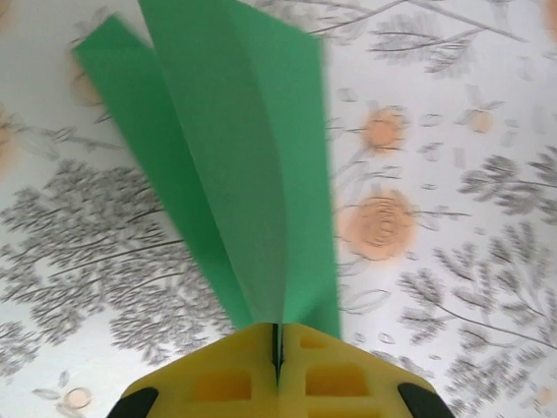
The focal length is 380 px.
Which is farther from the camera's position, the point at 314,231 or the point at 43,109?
the point at 314,231

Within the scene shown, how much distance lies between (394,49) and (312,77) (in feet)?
0.12

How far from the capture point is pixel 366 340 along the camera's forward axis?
0.530 ft

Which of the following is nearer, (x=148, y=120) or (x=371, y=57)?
(x=148, y=120)

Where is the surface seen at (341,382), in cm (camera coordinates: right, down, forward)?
(1.2, 3.2, 7.1)

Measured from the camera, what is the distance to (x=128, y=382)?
0.13 m

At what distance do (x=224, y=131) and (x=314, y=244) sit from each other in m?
0.05

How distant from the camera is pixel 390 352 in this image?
0.546ft

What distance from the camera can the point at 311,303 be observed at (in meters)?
0.15

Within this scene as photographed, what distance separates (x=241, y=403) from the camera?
59 millimetres

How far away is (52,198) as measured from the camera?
0.12 meters

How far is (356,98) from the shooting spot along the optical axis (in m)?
0.15

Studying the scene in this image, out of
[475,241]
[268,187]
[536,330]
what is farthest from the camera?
[536,330]

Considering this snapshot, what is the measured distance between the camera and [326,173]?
14.5 cm

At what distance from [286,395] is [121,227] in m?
0.09

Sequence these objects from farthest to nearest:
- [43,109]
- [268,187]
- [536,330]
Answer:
[536,330] > [268,187] > [43,109]

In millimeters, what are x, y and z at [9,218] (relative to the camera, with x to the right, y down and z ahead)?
(-82, 3, 113)

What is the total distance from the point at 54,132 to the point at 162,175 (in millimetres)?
34

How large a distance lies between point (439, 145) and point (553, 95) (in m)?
0.07

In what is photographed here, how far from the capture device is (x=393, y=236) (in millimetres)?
159

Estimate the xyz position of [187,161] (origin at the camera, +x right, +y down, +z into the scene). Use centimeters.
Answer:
(-3.1, -1.6, 12.8)

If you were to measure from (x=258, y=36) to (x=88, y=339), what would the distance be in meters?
0.12

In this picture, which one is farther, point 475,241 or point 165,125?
point 475,241
